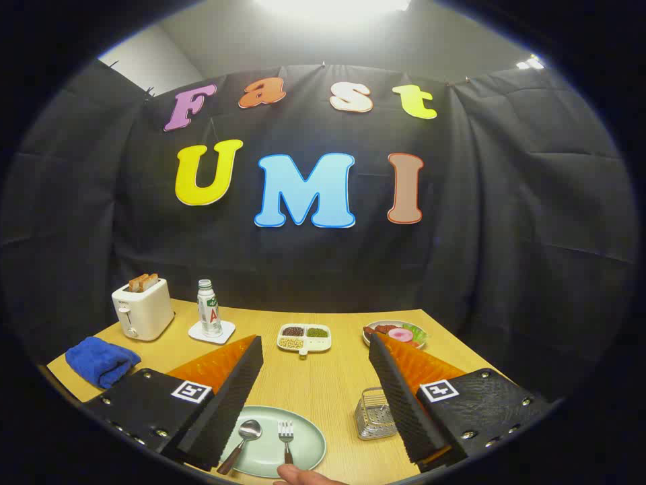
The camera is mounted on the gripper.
Q1. Give me the depth of the spot at 313,100.
A1. 0.726 meters

Q2. Give me the depth of the spot at 311,203.
A2. 0.753 meters

Q3. Give me the depth of the spot at 387,243.
A3. 0.767 meters

Q4. Give me the depth of the spot at 243,254.
A4. 0.761 meters

Q5. Give me the depth of the spot at 366,137.
A5. 0.739 meters

Q6. Give me the depth of the spot at 505,215.
A6. 0.628 meters

